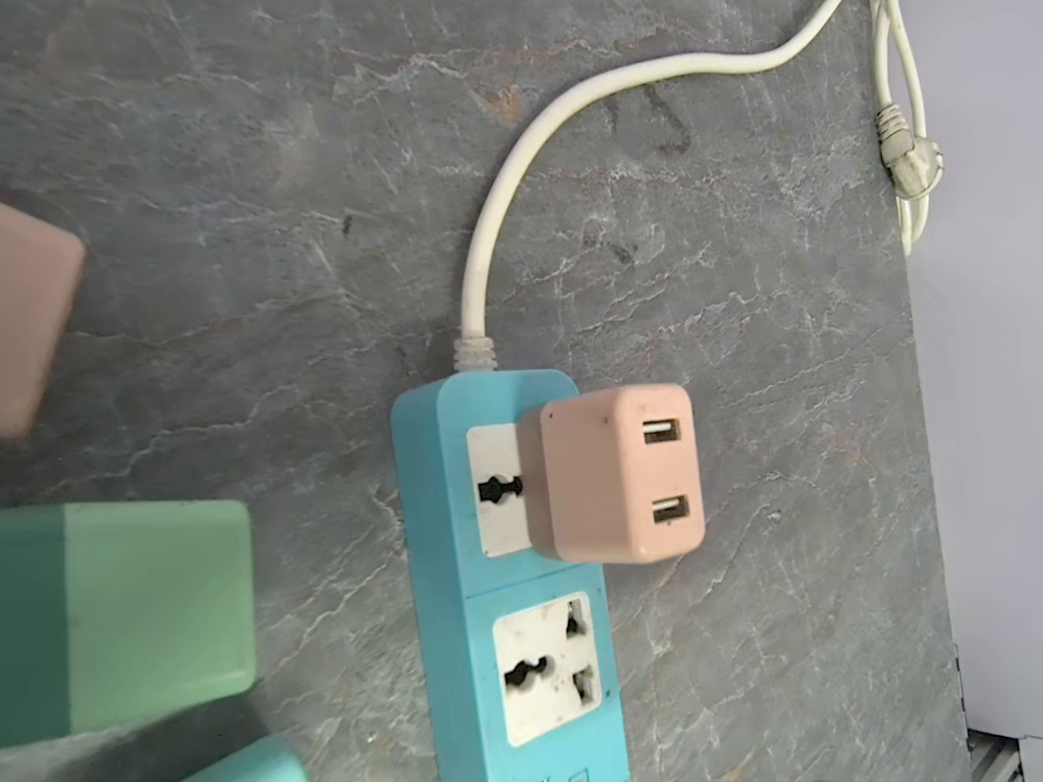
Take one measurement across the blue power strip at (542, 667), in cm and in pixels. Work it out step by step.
Real size ≈ 5.6 cm
Endpoints: (427, 684), (614, 658)
Apparent size = √((614 - 427)² + (684 - 658)²) = 189 px
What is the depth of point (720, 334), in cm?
29.2
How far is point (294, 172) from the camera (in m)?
0.17
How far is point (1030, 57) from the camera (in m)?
0.40
